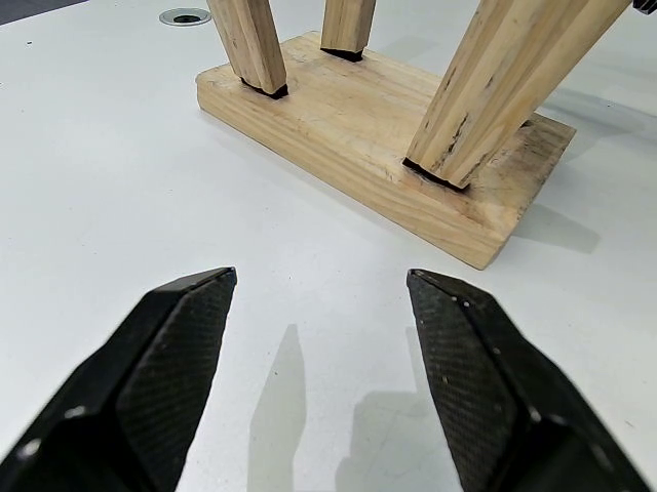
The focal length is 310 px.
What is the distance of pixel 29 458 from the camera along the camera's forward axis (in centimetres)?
10.0
